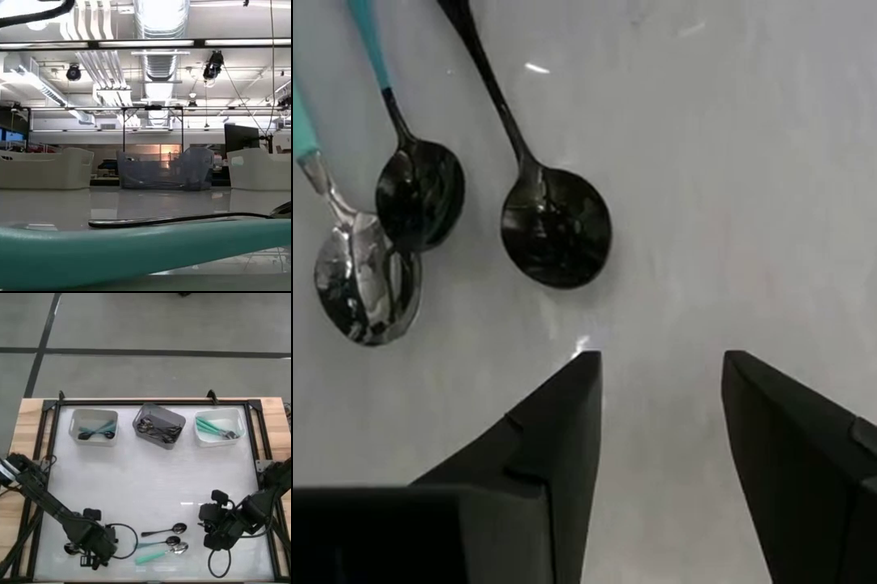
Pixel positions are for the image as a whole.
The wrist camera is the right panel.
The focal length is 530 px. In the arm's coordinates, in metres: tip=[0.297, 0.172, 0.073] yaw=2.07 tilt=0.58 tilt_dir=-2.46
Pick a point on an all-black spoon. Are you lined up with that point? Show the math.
All-black spoon: at (550, 220)
Spot straight below the gripper: (681, 390)
Error right in the image ≈ -0.042 m
Error up in the image ≈ 0.055 m
Image right, in the arm's axes = (cos(yaw), sin(yaw)) = (cos(2.07), sin(2.07)) = (-0.479, 0.878)
Image up, in the arm's axes = (-sin(yaw), cos(yaw)) = (-0.878, -0.479)
Move = error right × image right + error up × image up = -0.042 × (-0.479, 0.878) + 0.055 × (-0.878, -0.479) = (-0.028, -0.063) m
Target = tip + move = (0.297, 0.172) + (-0.028, -0.063) = (0.269, 0.109) m
Length of the move = √((-0.028)² + (-0.063)²) = 0.069 m
Lined up (within 0.02 m)? 0.069 ≥ 0.02, so no
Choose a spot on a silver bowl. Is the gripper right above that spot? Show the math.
Silver bowl: at (357, 282)
Spot straight below the gripper: (681, 390)
Error right in the image ≈ -0.105 m
Error up in the image ≈ 0.033 m
Image right, in the arm's axes = (cos(yaw), sin(yaw)) = (cos(2.07), sin(2.07)) = (-0.479, 0.878)
Image up, in the arm's axes = (-sin(yaw), cos(yaw)) = (-0.878, -0.479)
Move = error right × image right + error up × image up = -0.105 × (-0.479, 0.878) + 0.033 × (-0.878, -0.479) = (0.021, -0.108) m
Target = tip + move = (0.297, 0.172) + (0.021, -0.108) = (0.318, 0.064) m
Length of the move = √(0.021² + (-0.108)²) = 0.110 m
Lined up (within 0.02 m)? 0.110 ≥ 0.02, so no
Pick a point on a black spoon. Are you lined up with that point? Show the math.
Black spoon: at (418, 187)
Spot straight below the gripper: (681, 390)
Error right in the image ≈ -0.088 m
Error up in the image ≈ 0.068 m
Image right, in the arm's axes = (cos(yaw), sin(yaw)) = (cos(2.07), sin(2.07)) = (-0.479, 0.878)
Image up, in the arm's axes = (-sin(yaw), cos(yaw)) = (-0.878, -0.479)
Move = error right × image right + error up × image up = -0.088 × (-0.479, 0.878) + 0.068 × (-0.878, -0.479) = (-0.018, -0.110) m
Target = tip + move = (0.297, 0.172) + (-0.018, -0.110) = (0.279, 0.062) m
Length of the move = √((-0.018)² + (-0.110)²) = 0.111 m
Lined up (within 0.02 m)? 0.111 ≥ 0.02, so no
